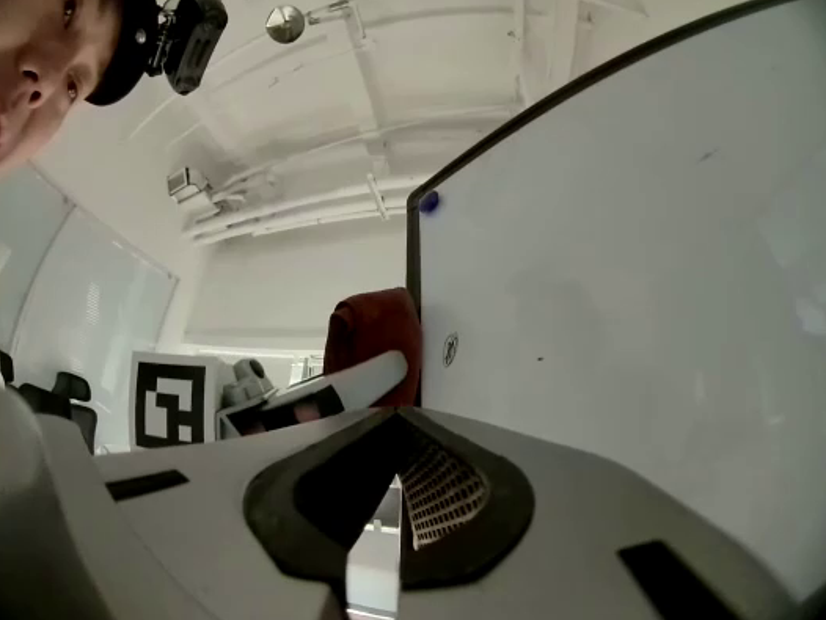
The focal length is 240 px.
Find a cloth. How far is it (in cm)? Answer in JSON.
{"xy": [369, 331], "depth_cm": 18.4}
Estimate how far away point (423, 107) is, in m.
1.704
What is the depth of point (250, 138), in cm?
189.4
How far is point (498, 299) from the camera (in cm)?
16.6
